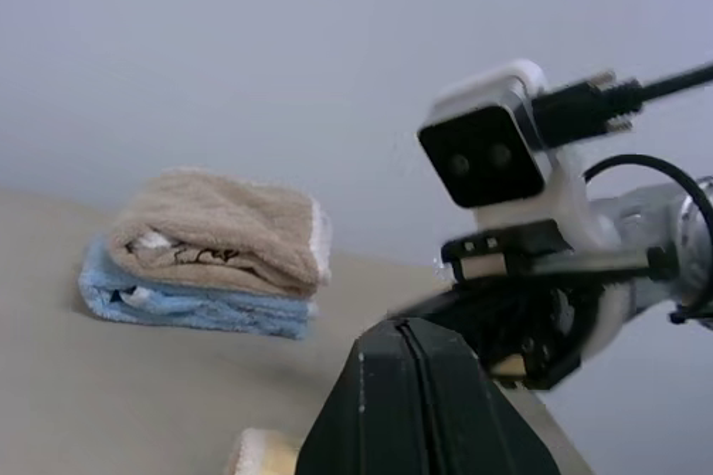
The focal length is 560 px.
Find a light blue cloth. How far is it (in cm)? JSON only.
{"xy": [169, 305], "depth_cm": 38.3}
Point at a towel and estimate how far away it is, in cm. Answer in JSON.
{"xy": [197, 227], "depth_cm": 37.1}
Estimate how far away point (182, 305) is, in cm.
38.5
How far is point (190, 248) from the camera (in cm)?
37.4
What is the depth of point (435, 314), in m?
0.20
